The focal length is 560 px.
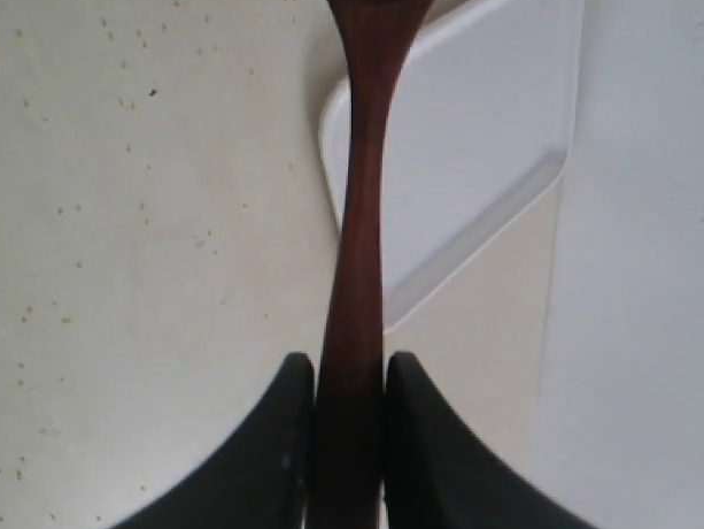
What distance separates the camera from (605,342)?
60.6 cm

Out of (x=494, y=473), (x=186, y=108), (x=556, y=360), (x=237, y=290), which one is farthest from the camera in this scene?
(x=556, y=360)

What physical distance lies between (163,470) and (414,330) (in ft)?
0.712

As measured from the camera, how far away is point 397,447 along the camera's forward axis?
95 mm

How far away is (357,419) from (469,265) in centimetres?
39.5

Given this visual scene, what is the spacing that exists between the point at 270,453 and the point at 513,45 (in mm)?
384

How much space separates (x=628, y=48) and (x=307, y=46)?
288 millimetres

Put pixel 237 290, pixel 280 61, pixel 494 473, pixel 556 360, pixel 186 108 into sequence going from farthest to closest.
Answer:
1. pixel 556 360
2. pixel 237 290
3. pixel 280 61
4. pixel 186 108
5. pixel 494 473

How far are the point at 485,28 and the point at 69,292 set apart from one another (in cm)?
29.3

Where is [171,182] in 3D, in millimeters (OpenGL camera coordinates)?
(-82, 37, -256)

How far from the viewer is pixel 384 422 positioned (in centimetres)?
10.6

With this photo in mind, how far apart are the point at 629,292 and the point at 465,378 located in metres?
0.178

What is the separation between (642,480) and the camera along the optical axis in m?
0.665

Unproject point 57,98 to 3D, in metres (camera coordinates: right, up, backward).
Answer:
(-0.109, 0.061, -0.209)

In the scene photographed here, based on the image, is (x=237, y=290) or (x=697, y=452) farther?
(x=697, y=452)

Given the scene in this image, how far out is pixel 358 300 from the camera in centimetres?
10.7

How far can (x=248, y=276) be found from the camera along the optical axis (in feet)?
1.024

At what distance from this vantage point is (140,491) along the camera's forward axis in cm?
32.1

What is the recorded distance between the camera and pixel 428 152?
1.240 feet

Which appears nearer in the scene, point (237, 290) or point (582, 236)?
point (237, 290)

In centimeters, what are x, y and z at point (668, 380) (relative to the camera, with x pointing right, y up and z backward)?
(30.9, -11.2, -56.2)

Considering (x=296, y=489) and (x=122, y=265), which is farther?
(x=122, y=265)

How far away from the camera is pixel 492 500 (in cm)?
6.9
